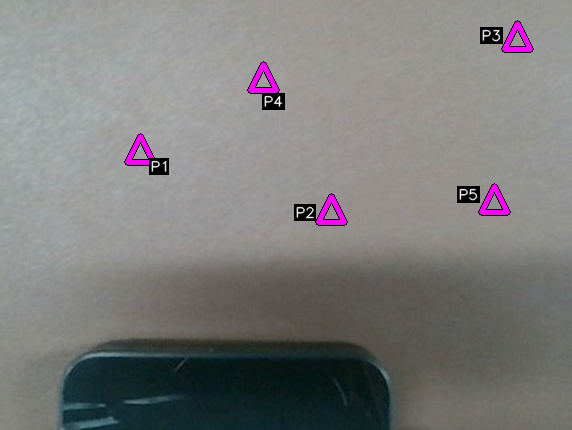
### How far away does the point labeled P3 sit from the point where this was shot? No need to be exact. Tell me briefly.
Approximately 16 cm.

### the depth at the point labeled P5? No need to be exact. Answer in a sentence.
I'd estimate 16 cm.

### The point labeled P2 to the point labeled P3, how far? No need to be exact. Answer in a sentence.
I'd say 6 cm.

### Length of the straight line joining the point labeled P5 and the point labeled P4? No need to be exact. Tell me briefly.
About 6 cm apart.

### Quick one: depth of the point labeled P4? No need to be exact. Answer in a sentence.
The depth is 15 cm.

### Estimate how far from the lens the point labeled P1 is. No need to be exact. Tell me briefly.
About 15 cm from the camera.

